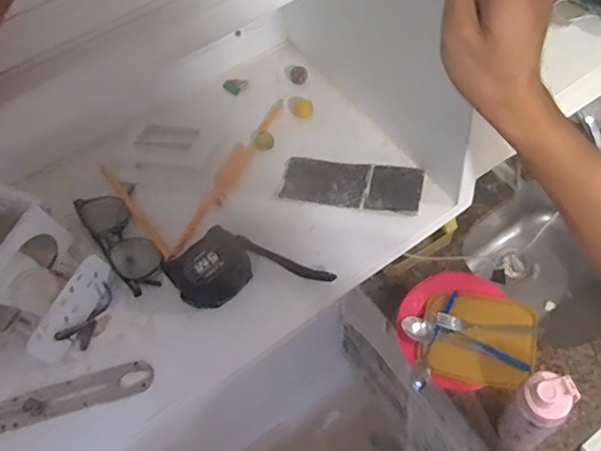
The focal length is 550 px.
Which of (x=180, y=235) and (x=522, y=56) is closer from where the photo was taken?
(x=522, y=56)

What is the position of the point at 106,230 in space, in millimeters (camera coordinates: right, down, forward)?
(-199, 3, 597)

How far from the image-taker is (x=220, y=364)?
6.204 feet

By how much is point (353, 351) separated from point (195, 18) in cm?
160.2

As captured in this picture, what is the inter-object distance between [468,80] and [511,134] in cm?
5.0

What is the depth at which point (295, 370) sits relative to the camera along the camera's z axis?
81.57 inches

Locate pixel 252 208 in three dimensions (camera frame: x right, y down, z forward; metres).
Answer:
(-0.049, -0.019, 0.593)

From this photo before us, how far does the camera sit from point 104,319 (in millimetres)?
563

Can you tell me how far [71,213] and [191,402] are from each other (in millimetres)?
1282

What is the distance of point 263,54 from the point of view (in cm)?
71.9

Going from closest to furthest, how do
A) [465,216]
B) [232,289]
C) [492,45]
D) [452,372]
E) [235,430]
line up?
[492,45] → [232,289] → [452,372] → [465,216] → [235,430]

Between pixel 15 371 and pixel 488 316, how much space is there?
780mm

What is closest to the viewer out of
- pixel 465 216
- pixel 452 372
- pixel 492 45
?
pixel 492 45

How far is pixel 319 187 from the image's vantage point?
593mm

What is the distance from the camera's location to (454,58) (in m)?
0.342

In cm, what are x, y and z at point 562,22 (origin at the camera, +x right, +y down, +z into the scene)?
(30.4, -23.6, 60.1)

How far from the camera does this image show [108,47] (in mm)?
245

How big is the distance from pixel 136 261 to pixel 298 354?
62.72 inches

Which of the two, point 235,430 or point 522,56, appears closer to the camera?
point 522,56

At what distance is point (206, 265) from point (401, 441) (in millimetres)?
1810

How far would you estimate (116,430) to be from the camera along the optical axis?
1.524 meters

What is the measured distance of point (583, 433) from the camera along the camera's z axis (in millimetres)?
1020

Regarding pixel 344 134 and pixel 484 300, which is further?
pixel 484 300
